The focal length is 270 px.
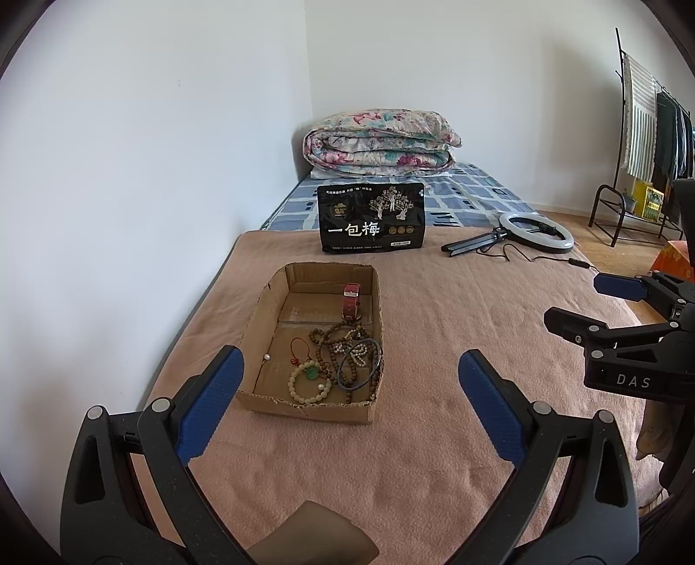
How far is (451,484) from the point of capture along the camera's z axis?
20.8 cm

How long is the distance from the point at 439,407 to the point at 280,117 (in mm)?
1097

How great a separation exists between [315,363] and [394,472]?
176mm

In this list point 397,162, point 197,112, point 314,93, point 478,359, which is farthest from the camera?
point 314,93

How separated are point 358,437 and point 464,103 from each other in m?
1.81

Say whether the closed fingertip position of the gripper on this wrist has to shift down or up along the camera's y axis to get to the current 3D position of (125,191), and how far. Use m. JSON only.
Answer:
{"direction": "up", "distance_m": 0.161}

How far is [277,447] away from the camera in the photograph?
26.1cm

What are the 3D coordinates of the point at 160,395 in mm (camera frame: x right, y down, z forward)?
(-286, 184, 302)

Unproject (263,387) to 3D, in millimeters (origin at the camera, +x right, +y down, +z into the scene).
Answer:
(-114, 152, 323)

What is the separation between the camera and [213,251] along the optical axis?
56.1cm

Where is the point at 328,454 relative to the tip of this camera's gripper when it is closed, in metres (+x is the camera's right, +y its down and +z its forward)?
(-0.023, 0.170, 0.124)

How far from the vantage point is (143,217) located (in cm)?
34.0

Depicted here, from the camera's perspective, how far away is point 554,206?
5.327ft

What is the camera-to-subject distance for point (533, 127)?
4.347ft

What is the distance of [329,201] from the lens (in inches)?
22.02

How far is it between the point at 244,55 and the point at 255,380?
86.6 centimetres

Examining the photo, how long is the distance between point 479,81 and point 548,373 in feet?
5.71

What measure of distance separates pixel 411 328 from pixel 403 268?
0.17m

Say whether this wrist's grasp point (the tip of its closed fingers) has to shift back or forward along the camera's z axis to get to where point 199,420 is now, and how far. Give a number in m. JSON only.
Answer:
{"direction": "back", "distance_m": 0.061}

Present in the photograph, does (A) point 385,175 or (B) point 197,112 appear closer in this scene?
(B) point 197,112

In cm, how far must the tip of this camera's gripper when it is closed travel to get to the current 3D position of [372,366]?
24.0

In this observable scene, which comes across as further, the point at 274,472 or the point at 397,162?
the point at 397,162

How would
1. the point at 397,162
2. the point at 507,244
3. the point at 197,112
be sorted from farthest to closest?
the point at 397,162
the point at 507,244
the point at 197,112

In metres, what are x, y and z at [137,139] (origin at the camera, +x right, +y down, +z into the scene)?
(-0.343, -0.220, 0.292)

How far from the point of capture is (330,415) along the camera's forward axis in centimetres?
26.5

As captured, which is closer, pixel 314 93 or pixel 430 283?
pixel 430 283

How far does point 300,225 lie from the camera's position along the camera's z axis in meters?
0.78
